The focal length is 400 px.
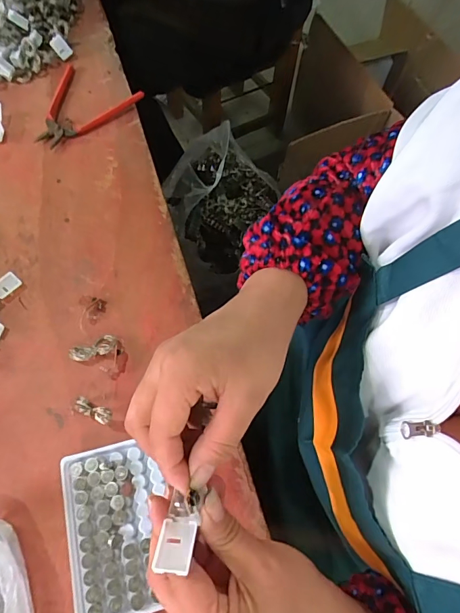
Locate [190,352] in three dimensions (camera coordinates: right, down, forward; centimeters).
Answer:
(-2.2, 2.6, 22.5)

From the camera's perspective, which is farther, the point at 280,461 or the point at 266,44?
the point at 266,44

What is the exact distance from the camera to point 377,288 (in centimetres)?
28.9

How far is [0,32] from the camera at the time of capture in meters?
0.56

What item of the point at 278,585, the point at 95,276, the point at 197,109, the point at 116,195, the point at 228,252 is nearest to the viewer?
the point at 278,585

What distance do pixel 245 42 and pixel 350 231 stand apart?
738 millimetres

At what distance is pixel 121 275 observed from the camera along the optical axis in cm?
44.8

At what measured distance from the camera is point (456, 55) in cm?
138.5

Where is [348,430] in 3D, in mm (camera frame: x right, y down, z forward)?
(83, 87, 280)

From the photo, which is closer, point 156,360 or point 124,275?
point 156,360

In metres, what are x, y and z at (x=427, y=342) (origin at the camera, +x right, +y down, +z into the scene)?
(0.131, 0.023, 0.264)

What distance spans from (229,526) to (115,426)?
174 mm

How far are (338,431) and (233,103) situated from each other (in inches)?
43.39

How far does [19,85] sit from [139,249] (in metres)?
0.33

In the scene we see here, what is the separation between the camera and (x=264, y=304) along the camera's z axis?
10.24 inches

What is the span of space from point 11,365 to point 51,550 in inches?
6.82

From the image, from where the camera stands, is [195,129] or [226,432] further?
[195,129]

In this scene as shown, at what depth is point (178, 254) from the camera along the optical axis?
1.495ft

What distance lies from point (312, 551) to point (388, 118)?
34.57 inches

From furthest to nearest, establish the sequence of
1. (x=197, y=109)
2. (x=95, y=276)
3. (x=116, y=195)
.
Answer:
(x=197, y=109)
(x=116, y=195)
(x=95, y=276)

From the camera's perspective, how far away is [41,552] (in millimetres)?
338

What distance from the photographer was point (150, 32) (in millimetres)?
790

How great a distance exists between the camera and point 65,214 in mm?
475
